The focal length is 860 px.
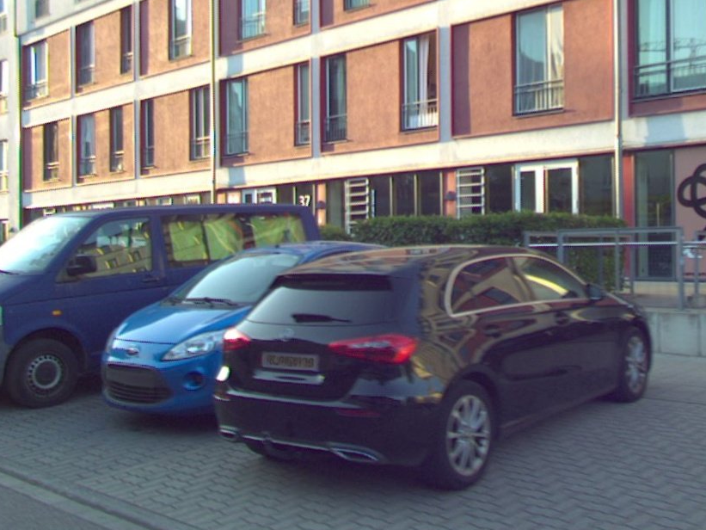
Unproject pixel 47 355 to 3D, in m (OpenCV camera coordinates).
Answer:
(-2.95, 0.85, 8.57)

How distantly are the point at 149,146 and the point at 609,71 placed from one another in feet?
61.9

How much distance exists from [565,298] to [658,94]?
1249 cm

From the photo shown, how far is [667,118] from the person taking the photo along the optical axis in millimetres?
17012

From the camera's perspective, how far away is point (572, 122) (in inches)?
732

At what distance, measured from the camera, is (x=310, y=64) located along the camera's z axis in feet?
81.3

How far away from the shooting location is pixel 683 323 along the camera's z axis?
968 cm

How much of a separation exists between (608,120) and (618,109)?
421 mm

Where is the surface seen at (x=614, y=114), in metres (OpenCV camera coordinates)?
(5.60, -3.10, 17.88)

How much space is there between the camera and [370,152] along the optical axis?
75.8 ft

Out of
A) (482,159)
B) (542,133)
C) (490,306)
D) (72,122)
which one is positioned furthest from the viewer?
(72,122)

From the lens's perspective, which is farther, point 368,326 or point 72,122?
point 72,122

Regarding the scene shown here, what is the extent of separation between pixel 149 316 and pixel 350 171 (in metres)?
16.3

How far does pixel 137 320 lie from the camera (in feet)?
25.2

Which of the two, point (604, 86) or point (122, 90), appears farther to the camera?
point (122, 90)

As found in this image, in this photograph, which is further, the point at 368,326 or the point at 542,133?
the point at 542,133

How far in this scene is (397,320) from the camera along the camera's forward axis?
16.4ft

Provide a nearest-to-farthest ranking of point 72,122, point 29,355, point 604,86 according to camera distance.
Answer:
1. point 29,355
2. point 604,86
3. point 72,122

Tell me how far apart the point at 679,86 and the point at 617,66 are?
1.34m

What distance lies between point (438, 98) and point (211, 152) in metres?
8.12

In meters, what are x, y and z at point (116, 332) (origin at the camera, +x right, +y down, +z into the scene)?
(-2.03, 0.57, 7.59)

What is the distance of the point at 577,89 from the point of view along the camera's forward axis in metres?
18.5

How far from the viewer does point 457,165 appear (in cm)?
2093
